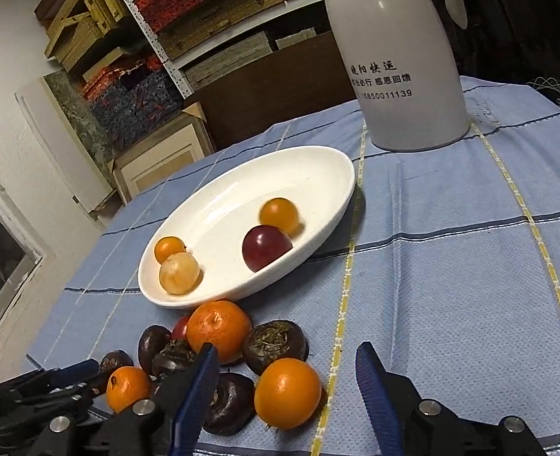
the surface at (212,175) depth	0.565 meters.
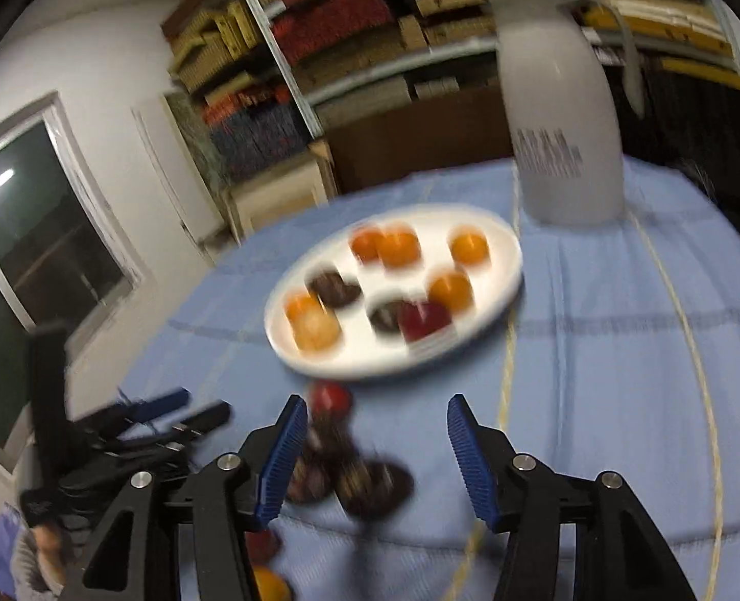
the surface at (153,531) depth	0.046 meters.
